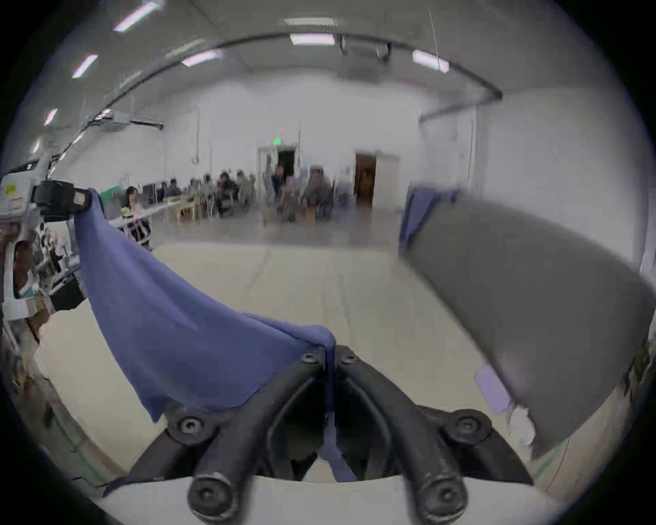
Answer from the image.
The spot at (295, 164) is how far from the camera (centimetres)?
Maybe 636.2 cm.

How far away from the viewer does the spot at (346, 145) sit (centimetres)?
615.3 cm or so.

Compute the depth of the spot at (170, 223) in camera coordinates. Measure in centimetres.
Maybe 418.9 cm.

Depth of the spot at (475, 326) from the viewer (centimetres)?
Somewhere near 57.7 cm.

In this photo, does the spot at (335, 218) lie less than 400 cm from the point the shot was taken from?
no

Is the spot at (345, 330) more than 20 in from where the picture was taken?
yes

